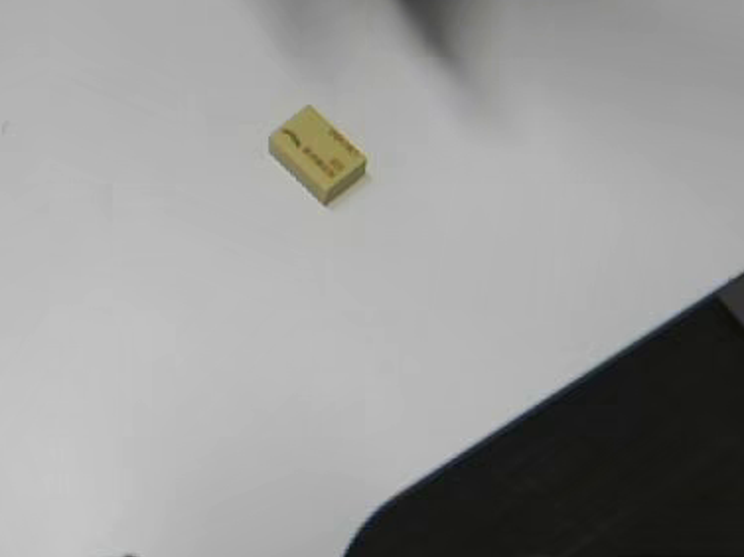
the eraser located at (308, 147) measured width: 2.2 centimetres
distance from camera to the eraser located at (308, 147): 35.2 centimetres
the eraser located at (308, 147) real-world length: 3.3 centimetres
